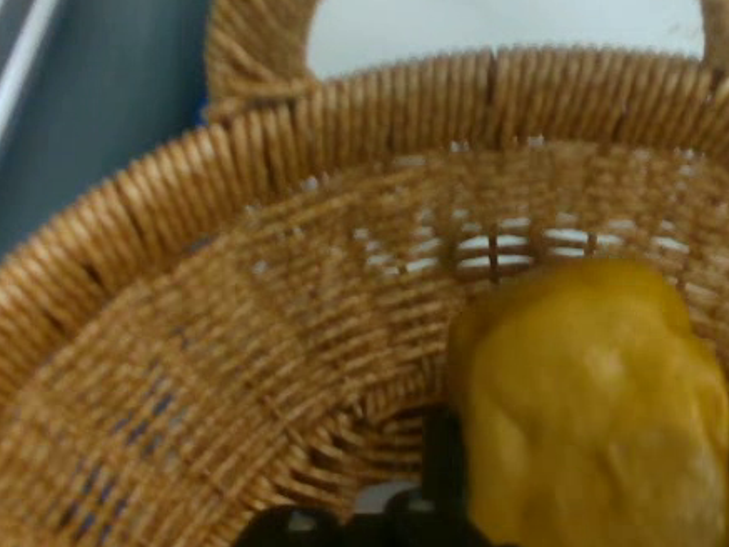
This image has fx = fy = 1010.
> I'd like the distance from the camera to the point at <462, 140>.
about 19.8 cm
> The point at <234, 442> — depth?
about 23.1 cm
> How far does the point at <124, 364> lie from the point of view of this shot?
about 20.8 cm
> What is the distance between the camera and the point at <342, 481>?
about 23.8 cm
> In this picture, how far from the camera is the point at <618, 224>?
about 21.3 cm
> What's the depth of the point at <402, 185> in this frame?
about 20.7 cm
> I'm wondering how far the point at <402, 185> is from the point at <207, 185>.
about 4.0 cm
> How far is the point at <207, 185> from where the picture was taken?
about 19.1 cm
